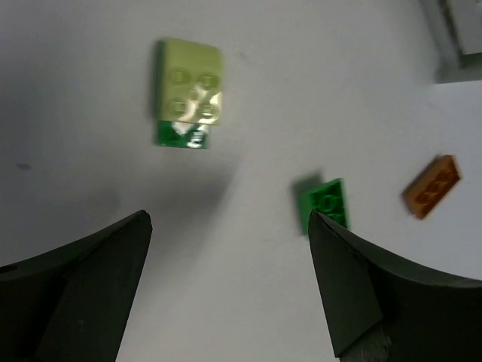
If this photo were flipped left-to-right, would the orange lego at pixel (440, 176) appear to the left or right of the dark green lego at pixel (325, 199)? left
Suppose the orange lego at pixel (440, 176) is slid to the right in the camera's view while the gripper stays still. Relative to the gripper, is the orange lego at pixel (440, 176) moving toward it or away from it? away from it
